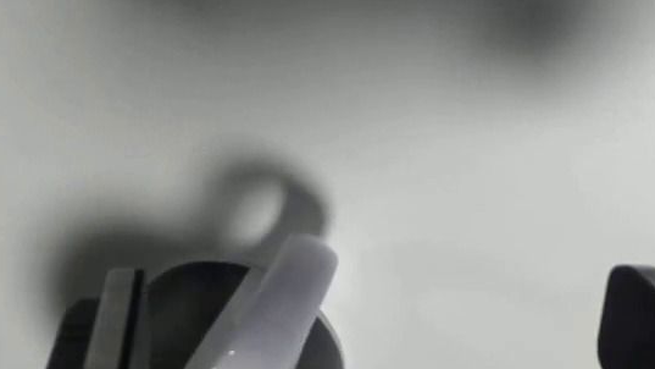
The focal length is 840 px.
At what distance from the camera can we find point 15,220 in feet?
1.034

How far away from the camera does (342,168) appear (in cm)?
27.2

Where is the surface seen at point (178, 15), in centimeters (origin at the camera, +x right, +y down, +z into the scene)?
(-4.8, -5.4, 26.2)

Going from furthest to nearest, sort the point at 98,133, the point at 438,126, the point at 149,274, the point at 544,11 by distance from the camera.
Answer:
the point at 149,274
the point at 98,133
the point at 438,126
the point at 544,11

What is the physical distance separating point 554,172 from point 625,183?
19mm

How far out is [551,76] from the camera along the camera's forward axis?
24.4cm

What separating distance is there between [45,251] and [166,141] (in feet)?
0.253

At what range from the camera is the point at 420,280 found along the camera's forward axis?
28.3cm

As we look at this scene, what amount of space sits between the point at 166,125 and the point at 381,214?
0.078 metres

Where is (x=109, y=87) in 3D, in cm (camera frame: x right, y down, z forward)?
(-7.5, -3.3, 28.0)

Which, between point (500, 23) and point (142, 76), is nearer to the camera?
point (500, 23)

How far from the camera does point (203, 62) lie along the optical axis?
0.268 metres

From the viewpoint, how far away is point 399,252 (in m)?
0.280

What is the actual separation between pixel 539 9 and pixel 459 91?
0.031 metres

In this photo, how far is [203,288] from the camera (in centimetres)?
29.0

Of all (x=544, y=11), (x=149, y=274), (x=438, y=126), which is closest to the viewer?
(x=544, y=11)

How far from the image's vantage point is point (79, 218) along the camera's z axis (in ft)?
1.006

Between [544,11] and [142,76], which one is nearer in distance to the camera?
[544,11]

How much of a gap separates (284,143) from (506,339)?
0.319ft

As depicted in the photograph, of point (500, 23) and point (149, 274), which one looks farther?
point (149, 274)

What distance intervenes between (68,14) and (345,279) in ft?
0.426

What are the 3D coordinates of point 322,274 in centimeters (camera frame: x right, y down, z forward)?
(-0.2, 2.6, 24.7)

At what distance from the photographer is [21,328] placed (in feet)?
1.114
